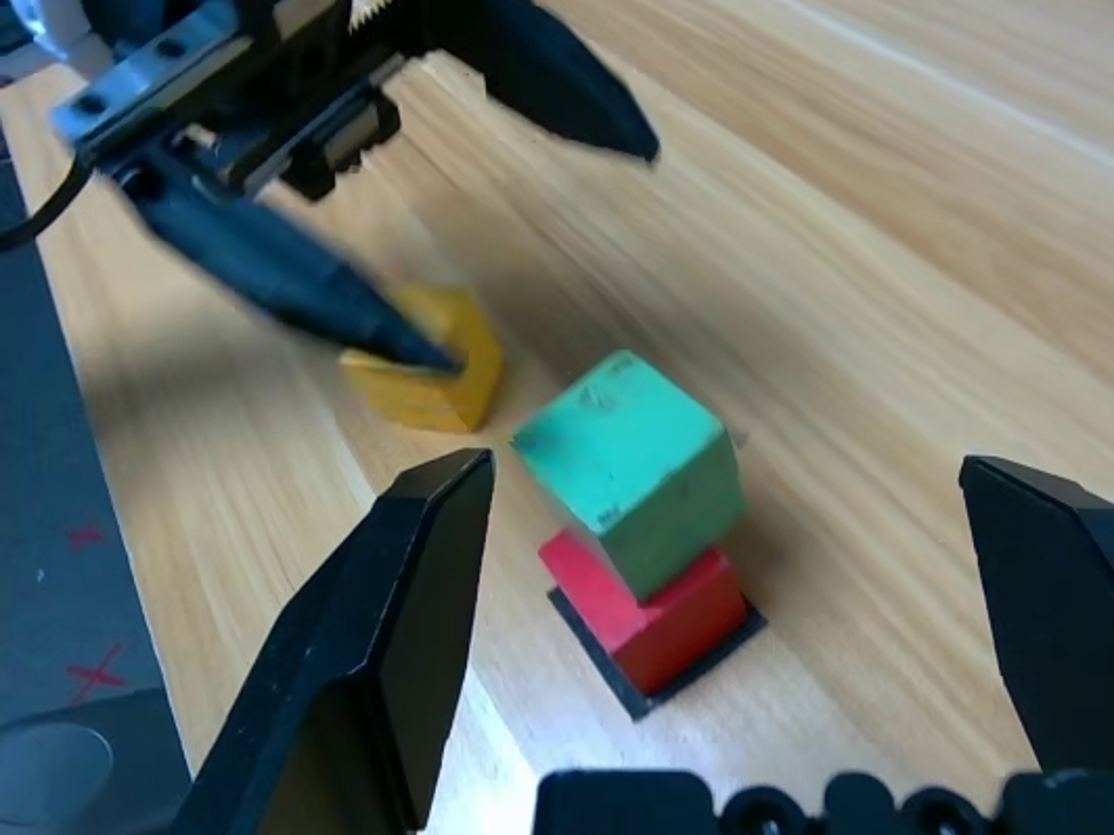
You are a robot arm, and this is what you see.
In a camera coordinate system whose z axis points into the scene, would the yellow block at (415, 398) sit at a lower z than the green block at (625, 450)? -> No.
Measuring in pixels up from the bottom edge of the photo, is the green block at (625, 450) at a lesser height than the red block at (654, 639)? -> No.
In a depth map from this camera where larger values mean farther, would the yellow block at (415, 398) have a smaller value than the green block at (625, 450)? -> No.
Sliding the green block at (625, 450) straight sideways in the image until it meets the yellow block at (415, 398), which direction would it travel: right or left? -> Left.
If the gripper were lined up over the yellow block at (415, 398) but meant to reach the green block at (625, 450), which way should it shift in the image, right or left? -> Right.
